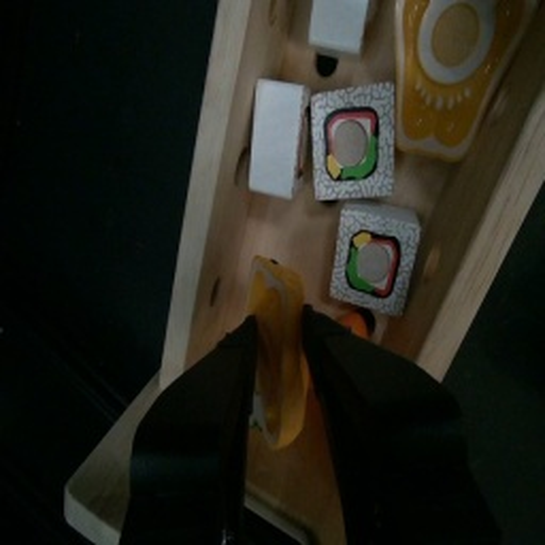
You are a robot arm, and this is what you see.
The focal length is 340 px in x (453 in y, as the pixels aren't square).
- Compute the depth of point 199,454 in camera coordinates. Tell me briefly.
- Roughly 69 mm.
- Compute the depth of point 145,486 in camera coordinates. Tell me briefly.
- Roughly 69 mm.
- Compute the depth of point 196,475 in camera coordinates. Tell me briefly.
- Roughly 69 mm.
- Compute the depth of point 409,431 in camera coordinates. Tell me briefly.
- Roughly 71 mm.
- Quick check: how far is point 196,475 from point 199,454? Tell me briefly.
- Around 3 mm.
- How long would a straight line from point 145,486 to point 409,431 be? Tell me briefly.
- My estimate is 56 mm.
